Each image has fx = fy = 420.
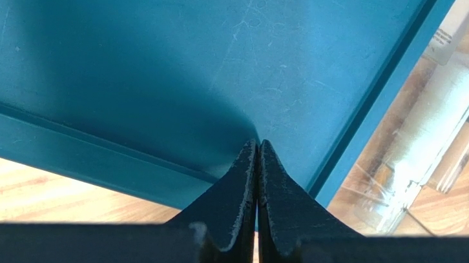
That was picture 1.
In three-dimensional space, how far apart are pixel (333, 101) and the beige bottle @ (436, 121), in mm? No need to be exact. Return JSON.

{"answer_mm": 230}

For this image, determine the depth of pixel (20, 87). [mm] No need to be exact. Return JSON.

{"answer_mm": 121}

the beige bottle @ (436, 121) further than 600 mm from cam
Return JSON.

{"answer": false}

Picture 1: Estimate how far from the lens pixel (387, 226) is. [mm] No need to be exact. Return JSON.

{"answer_mm": 381}

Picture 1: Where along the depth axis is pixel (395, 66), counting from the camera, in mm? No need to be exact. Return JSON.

{"answer_mm": 148}

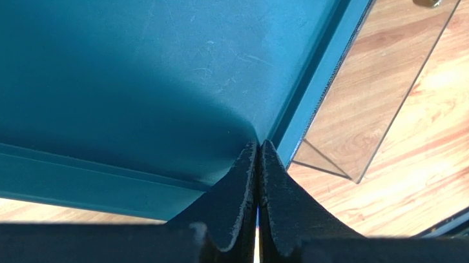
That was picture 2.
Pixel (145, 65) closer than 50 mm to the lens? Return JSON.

{"answer": false}

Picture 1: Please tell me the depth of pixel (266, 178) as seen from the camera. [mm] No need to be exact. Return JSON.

{"answer_mm": 111}

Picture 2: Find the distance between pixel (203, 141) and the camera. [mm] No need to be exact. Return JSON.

{"answer_mm": 136}

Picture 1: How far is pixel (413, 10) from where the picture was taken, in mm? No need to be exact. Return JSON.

{"answer_mm": 144}

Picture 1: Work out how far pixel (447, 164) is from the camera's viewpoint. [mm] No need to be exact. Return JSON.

{"answer_mm": 373}

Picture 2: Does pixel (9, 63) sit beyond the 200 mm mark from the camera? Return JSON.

{"answer": false}

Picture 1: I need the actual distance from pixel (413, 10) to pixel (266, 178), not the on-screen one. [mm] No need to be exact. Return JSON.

{"answer_mm": 85}

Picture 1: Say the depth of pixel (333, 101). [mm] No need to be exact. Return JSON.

{"answer_mm": 151}

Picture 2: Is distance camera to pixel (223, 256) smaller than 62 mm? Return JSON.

{"answer": true}

